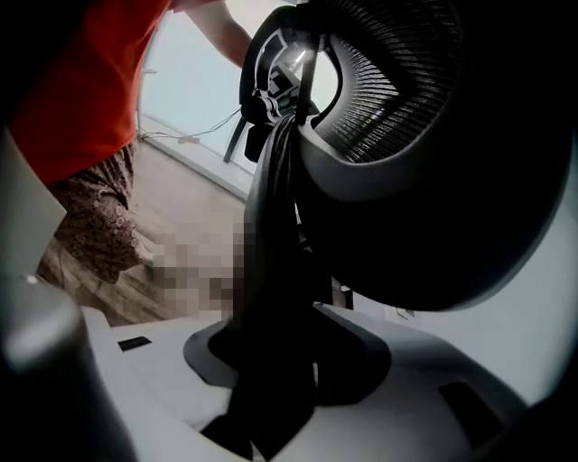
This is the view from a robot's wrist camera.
depth from camera for the surface at (226, 194)
a: 1.281m
b: 0.852m
-> a
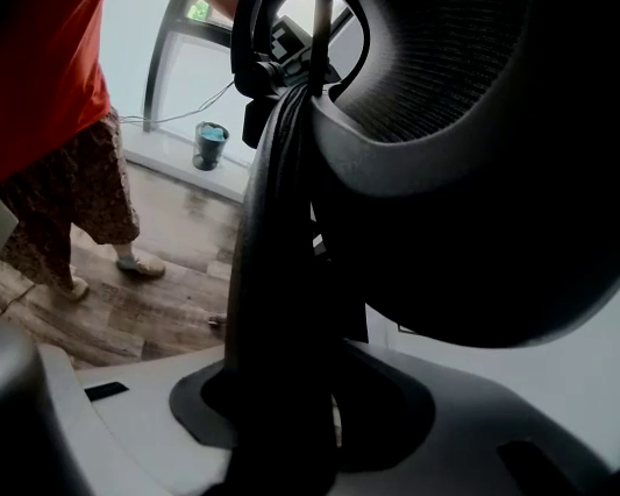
depth from camera for the surface at (212, 117)
a: 1.442m
b: 1.005m
-> b
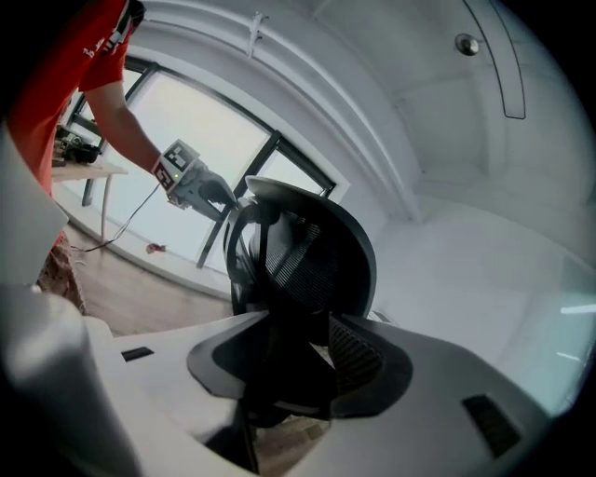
depth from camera for the surface at (345, 154)
a: 1.388m
b: 0.740m
c: 0.210m
d: 0.394m
-> a
